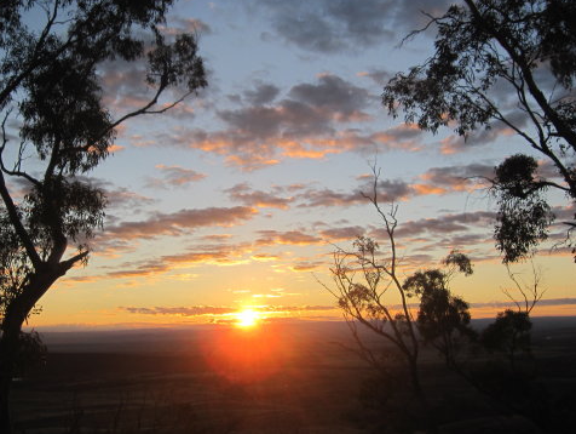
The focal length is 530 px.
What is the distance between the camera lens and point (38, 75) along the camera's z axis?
1443 cm

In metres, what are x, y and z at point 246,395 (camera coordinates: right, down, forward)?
(-3.78, 16.00, 48.33)

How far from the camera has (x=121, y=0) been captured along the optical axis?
14.9 metres

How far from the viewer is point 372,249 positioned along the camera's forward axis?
54.8 ft

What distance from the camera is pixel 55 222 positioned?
13634 millimetres

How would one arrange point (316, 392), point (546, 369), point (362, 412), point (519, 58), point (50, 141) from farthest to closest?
point (546, 369) > point (316, 392) > point (362, 412) > point (50, 141) > point (519, 58)

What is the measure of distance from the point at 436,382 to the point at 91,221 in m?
48.9

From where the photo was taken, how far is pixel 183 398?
157ft

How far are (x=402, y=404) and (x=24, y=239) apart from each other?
30.8 metres

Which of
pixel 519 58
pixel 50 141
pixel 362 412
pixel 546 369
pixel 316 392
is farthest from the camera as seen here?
pixel 546 369

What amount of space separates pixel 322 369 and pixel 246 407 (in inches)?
1423

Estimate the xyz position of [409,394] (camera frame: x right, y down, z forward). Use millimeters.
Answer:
(9320, 13616, 41977)

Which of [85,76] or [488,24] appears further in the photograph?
[85,76]

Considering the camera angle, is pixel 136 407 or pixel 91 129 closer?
pixel 91 129

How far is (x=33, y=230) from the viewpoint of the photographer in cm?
1414

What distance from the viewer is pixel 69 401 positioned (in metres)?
46.8

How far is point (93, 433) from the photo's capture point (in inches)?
1094

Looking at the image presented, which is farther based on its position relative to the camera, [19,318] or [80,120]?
[80,120]

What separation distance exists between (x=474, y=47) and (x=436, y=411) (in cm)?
3100

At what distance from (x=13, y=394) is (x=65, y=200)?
45719mm

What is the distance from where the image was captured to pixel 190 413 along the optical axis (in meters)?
19.9

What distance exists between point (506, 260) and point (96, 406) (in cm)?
3836

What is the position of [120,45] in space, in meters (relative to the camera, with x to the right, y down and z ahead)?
(-5.09, -5.20, 15.87)
